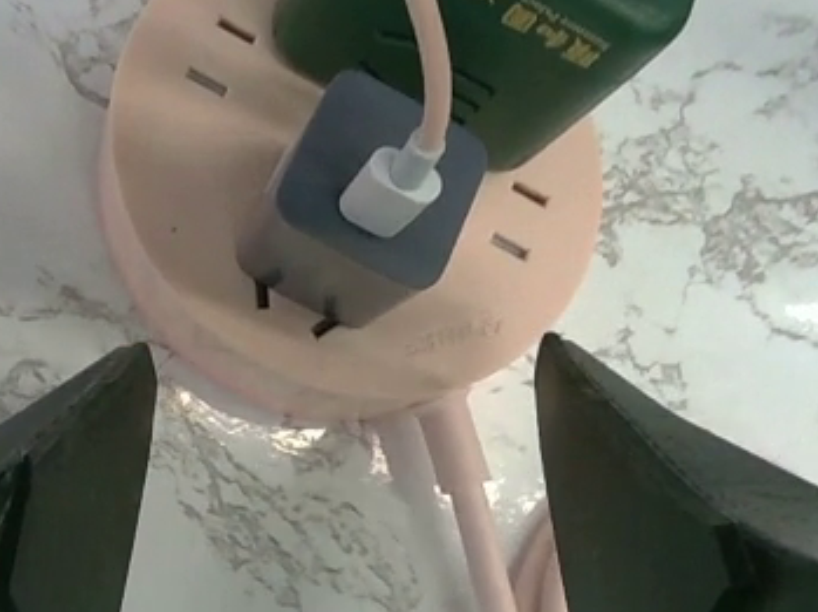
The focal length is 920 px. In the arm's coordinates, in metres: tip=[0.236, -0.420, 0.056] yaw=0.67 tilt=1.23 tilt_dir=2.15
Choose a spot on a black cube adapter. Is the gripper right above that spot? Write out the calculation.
Black cube adapter: at (301, 249)
Where the gripper would land: (323, 384)
Error right in the image ~ -0.010 m
Error up in the image ~ 0.014 m
Image right, in the arm's axes = (cos(yaw), sin(yaw)) = (cos(0.67), sin(0.67)) = (0.784, 0.621)
Image up, in the arm's axes = (-sin(yaw), cos(yaw)) = (-0.621, 0.784)
Move = error right * image right + error up * image up = -0.010 * (0.784, 0.621) + 0.014 * (-0.621, 0.784) = (-0.017, 0.005) m
New position = tip + move = (0.236, -0.420) + (-0.017, 0.005) = (0.219, -0.415) m
Length of the move = sqrt((-0.017)**2 + 0.005**2) = 0.018 m
Lined up (within 0.02 m)? 0.018 < 0.02, so yes
